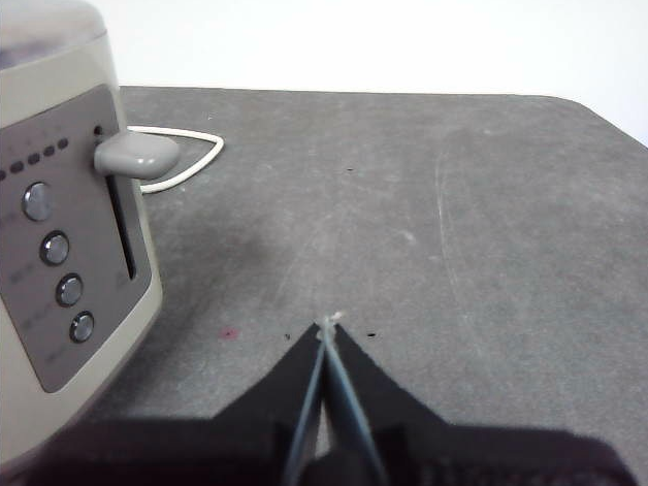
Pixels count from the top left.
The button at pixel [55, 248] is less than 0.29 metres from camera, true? Yes.
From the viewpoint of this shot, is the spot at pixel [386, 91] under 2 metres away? Yes.
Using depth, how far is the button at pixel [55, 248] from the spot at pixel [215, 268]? Estimated: 0.163 metres.
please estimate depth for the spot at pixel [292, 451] I'd estimate 0.077 metres.
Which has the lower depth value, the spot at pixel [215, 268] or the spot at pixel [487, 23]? It's the spot at pixel [215, 268].
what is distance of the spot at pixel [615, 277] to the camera The spot at pixel [615, 277] sits about 0.347 metres away.
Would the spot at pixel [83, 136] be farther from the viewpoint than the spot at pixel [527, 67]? No.
